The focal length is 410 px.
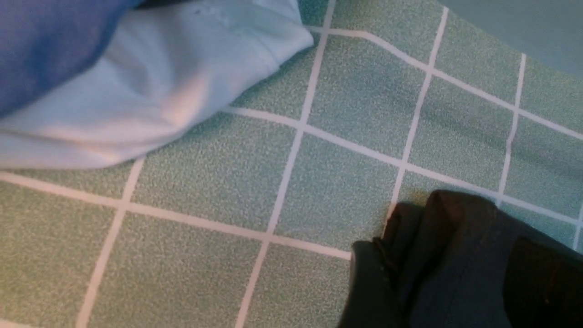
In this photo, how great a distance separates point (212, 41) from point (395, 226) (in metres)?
0.088

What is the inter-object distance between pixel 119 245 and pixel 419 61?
0.129 meters

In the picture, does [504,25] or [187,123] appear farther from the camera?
[504,25]

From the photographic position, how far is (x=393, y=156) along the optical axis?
156 millimetres

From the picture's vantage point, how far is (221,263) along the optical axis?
133mm

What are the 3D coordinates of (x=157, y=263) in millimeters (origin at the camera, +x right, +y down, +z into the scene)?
(-42, 29, 128)

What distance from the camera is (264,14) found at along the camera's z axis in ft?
0.451

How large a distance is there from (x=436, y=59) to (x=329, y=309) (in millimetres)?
106

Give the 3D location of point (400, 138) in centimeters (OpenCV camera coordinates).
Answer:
(4.1, -1.2, 15.8)

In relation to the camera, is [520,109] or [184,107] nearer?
[184,107]

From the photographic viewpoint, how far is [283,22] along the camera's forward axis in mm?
140

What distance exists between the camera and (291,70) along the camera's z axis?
0.147 meters

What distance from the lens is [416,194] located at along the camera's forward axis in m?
0.156

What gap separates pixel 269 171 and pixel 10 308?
0.085 m

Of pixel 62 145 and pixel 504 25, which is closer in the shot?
pixel 62 145

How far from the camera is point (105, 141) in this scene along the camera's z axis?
12.4cm

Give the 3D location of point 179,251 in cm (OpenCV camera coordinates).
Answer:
(-3.6, 2.6, 13.0)

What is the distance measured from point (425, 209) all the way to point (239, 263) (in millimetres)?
70

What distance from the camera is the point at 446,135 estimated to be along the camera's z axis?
0.165 metres

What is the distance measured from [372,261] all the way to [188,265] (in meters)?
0.061

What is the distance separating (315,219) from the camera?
0.469 ft
